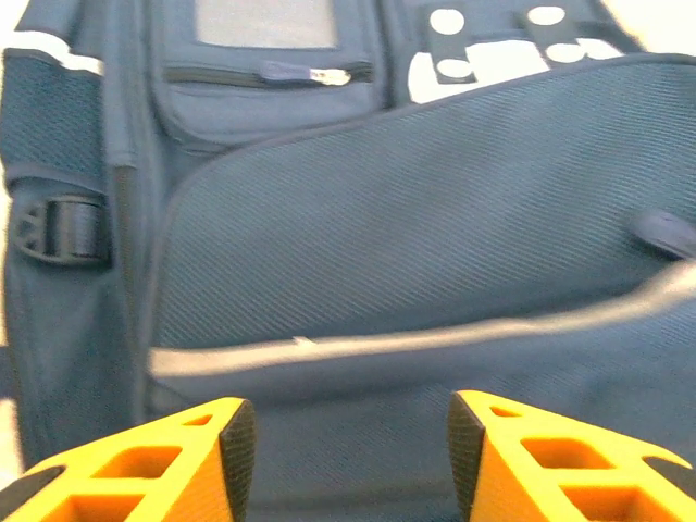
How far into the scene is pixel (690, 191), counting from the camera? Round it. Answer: 15 cm.
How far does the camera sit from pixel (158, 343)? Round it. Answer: 15 cm.
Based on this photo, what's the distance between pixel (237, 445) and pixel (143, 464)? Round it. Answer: 2 cm.
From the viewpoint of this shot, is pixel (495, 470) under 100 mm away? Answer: Yes.
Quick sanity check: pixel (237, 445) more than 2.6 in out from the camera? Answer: Yes.
